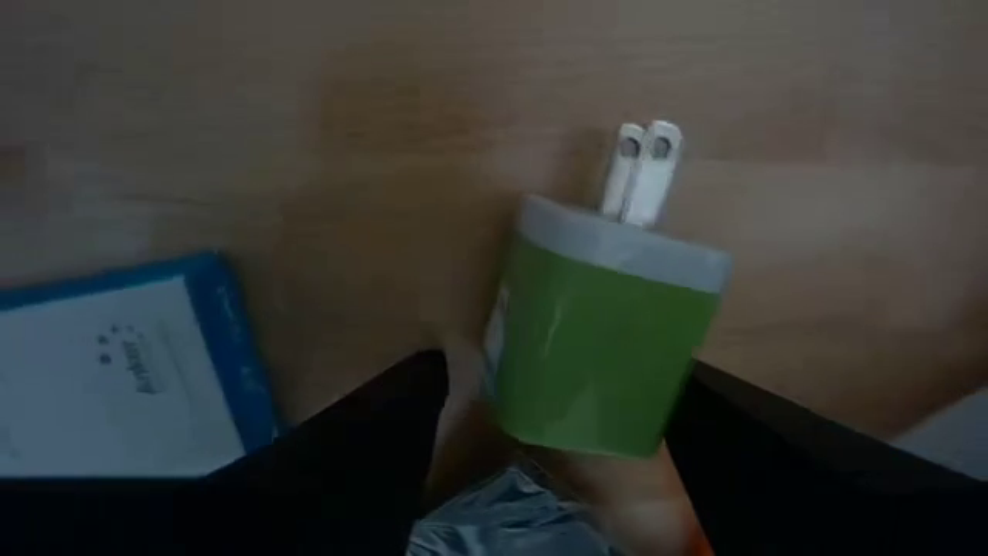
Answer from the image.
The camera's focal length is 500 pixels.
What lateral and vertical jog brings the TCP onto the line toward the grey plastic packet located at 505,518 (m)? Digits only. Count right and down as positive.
-0.008, +0.040
